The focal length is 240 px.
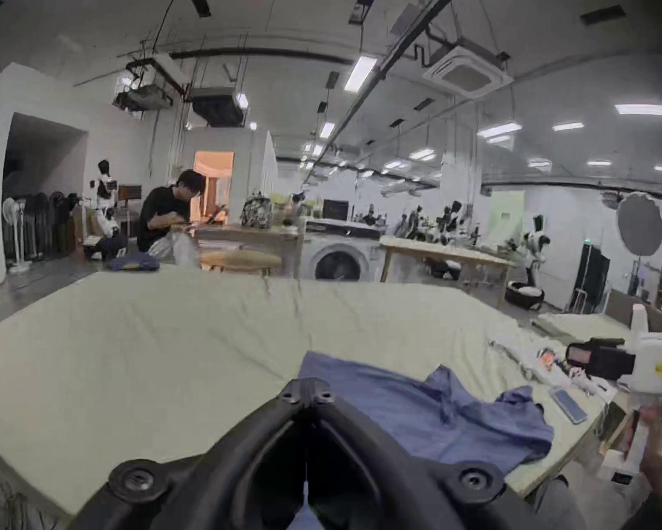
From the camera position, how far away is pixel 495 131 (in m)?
4.175

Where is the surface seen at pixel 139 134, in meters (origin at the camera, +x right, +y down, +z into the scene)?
(-4.605, -3.327, 4.171)

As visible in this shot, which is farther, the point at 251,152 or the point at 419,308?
the point at 251,152

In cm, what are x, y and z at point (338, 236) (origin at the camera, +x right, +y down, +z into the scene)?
(5.3, -20.7, 175.4)

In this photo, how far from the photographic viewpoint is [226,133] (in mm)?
5591

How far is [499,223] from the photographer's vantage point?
15.092 ft

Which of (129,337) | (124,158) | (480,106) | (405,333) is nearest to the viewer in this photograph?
(129,337)

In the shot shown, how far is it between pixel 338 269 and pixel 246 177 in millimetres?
5261

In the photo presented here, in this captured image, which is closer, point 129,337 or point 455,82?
point 129,337

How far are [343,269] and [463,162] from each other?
6526 millimetres

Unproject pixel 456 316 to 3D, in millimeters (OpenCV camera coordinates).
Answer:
(548, 216, 952)

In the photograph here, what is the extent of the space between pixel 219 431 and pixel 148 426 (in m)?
0.122

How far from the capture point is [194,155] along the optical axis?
554.7 centimetres

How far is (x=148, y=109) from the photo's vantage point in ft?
13.361

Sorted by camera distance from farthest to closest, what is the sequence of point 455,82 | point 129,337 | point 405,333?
point 455,82
point 405,333
point 129,337

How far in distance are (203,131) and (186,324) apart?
692.8 cm

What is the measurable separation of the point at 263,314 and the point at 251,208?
1.322 meters

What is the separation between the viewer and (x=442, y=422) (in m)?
0.382

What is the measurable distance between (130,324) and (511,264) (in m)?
2.993

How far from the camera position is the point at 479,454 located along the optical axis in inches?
11.44

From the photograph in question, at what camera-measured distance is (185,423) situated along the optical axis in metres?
0.291

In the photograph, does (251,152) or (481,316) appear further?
(251,152)

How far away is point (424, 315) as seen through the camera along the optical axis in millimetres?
927
